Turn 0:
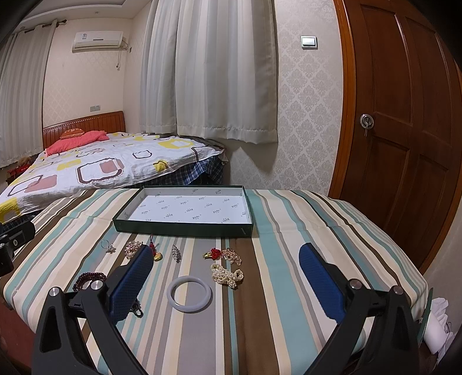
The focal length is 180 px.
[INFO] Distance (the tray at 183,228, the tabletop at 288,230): 9.6 in.
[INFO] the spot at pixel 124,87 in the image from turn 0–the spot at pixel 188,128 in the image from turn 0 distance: 78.3 in.
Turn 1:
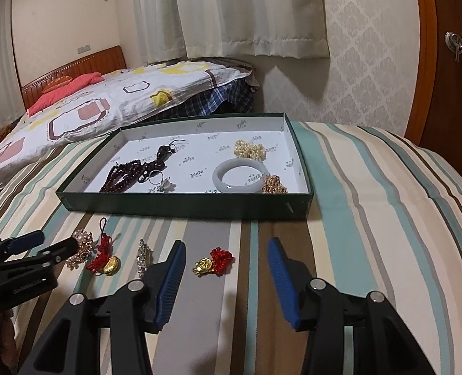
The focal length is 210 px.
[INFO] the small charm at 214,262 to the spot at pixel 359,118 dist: 29.8 in.
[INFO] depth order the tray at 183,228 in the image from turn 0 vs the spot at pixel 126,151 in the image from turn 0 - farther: The spot at pixel 126,151 in the image from turn 0.
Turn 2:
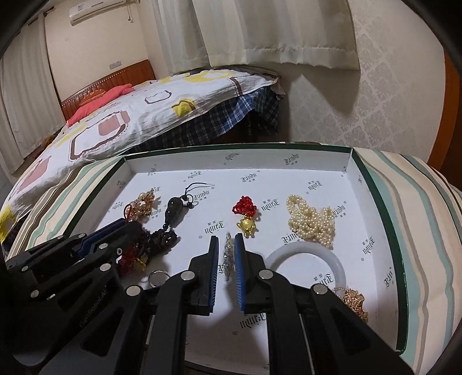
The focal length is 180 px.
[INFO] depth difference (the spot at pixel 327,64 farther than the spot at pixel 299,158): 6.9 in.
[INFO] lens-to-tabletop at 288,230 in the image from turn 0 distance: 16.0 in.
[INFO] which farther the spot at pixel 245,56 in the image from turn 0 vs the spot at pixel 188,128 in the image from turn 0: The spot at pixel 188,128 in the image from turn 0.
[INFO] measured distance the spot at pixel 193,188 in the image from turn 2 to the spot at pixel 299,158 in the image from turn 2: 5.2 in.
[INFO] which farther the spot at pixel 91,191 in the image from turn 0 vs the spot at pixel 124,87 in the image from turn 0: The spot at pixel 124,87 in the image from turn 0.
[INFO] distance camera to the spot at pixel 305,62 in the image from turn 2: 17.6 in.
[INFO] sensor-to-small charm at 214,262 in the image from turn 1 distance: 6.7 in.
